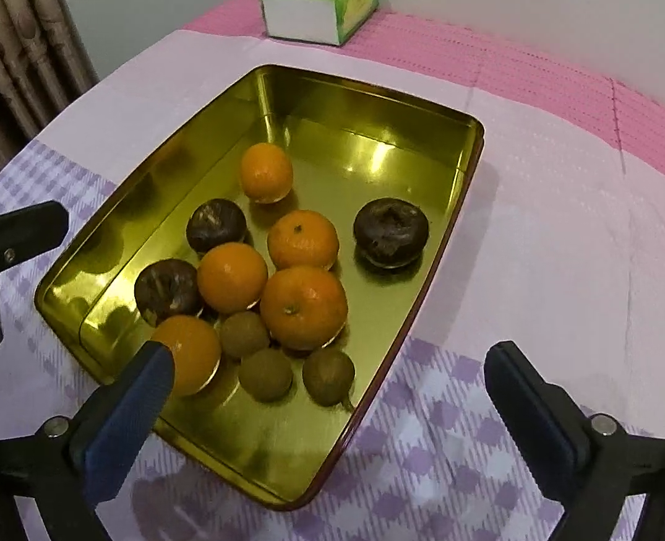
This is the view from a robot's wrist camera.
The photo places the checked-cloth counter @ [612, 279] at a depth of twenty centimetres.
The straight-line distance between the checked-cloth counter @ [612, 279] and pixel [539, 233] is six centimetres.
Comparing how far pixel [539, 233] and pixel [514, 461] are from the camera, the nearer is pixel [514, 461].
Of pixel [55, 345] and pixel [67, 93], nearest the camera position is pixel [55, 345].
Depth-wise, of pixel [548, 225] and pixel [490, 86], the nearer is pixel [548, 225].
The camera is separated from pixel [170, 183] by twenty-three centimetres.
The segment joining pixel [55, 345] and pixel [548, 225] has a length of thirty-three centimetres.
